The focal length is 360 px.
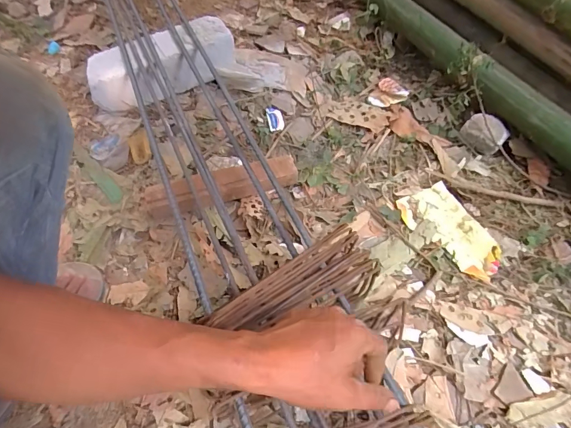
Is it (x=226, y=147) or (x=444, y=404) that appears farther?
(x=226, y=147)

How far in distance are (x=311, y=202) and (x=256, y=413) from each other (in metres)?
0.363

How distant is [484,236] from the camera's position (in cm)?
64.4

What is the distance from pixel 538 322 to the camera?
0.579 meters

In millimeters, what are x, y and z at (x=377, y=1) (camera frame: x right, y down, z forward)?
(214, -501, 871)

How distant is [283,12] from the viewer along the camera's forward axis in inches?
39.15

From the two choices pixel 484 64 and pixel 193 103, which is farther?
pixel 193 103

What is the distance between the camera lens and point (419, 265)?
2.058 ft

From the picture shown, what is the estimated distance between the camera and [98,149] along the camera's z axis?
72.0cm

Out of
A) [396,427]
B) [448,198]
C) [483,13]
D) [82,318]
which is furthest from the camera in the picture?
[483,13]

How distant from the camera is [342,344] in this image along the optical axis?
314mm

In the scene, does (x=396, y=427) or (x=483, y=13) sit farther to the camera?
(x=483, y=13)

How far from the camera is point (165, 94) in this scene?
0.691 metres

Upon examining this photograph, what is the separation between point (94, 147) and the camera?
730mm

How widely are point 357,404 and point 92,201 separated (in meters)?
0.586

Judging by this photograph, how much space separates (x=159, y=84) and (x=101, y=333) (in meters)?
0.567

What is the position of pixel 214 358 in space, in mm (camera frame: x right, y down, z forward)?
(-59, 119, 293)

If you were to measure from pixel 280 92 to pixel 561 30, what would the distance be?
515 millimetres

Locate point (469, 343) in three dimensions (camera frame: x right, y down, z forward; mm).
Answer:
(268, 190, 555)

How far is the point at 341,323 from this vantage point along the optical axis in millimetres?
329

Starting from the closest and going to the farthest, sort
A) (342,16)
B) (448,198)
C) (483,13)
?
(448,198), (483,13), (342,16)

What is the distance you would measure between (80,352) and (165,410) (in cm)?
25.9

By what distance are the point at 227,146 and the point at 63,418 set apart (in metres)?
0.544
